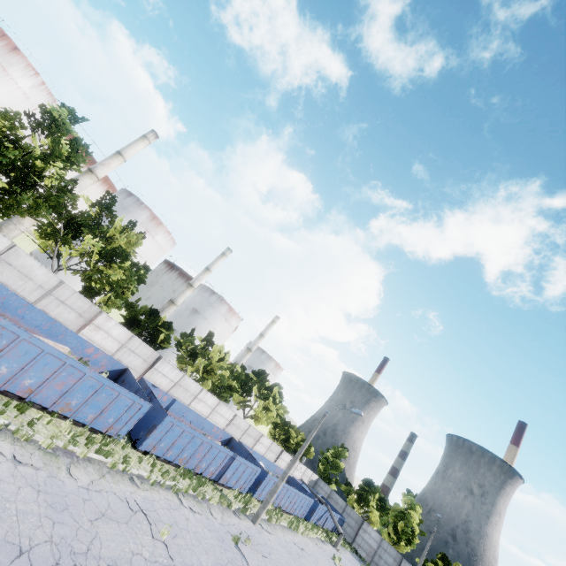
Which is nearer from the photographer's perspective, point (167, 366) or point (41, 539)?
point (41, 539)

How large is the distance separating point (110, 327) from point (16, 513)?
13163mm

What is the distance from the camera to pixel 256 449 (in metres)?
33.5

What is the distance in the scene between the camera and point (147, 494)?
12.5 metres

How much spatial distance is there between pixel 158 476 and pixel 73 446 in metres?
5.32

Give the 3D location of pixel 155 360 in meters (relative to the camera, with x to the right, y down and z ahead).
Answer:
(-9.93, 6.02, 22.00)

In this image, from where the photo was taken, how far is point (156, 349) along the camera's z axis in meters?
25.2

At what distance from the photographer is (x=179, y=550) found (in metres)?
11.0

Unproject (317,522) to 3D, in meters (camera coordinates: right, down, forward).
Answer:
(3.97, 27.90, 33.00)

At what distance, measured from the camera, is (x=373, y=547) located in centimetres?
3834

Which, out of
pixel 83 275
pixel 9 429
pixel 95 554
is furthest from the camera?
pixel 83 275

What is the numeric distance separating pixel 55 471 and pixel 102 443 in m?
3.45

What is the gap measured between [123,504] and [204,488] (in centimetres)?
857

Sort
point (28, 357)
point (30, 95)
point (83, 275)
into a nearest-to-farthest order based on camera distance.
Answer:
point (28, 357), point (83, 275), point (30, 95)

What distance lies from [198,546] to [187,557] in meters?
1.30

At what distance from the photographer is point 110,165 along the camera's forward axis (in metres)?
41.1

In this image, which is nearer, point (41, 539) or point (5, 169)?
point (41, 539)

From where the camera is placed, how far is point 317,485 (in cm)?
4594

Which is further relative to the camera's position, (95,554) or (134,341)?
(134,341)

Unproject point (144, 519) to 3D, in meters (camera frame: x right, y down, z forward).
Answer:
(-5.36, 9.16, 10.95)

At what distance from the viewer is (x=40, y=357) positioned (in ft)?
36.6

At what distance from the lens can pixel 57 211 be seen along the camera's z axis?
18.7 meters

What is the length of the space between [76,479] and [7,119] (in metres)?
18.6
